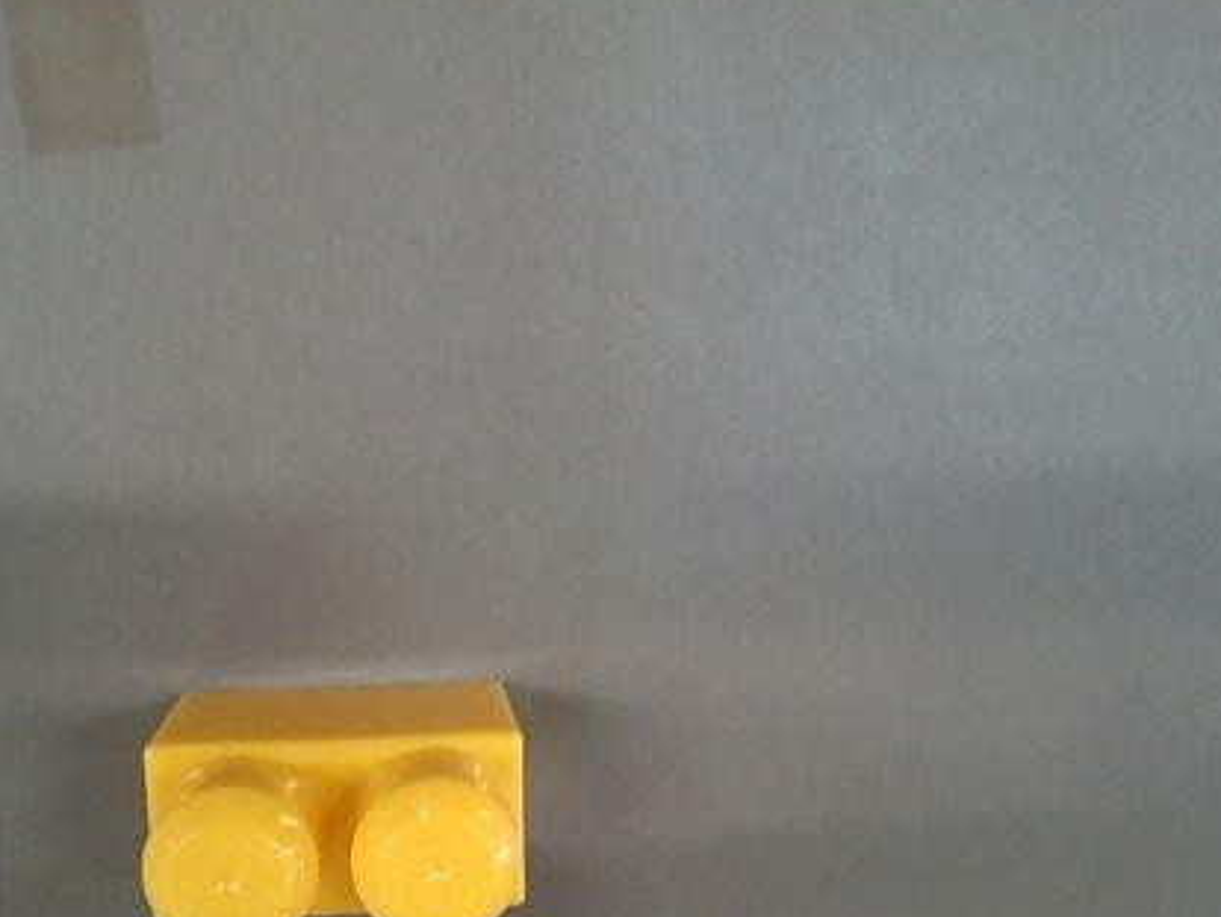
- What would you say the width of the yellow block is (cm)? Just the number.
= 5.9
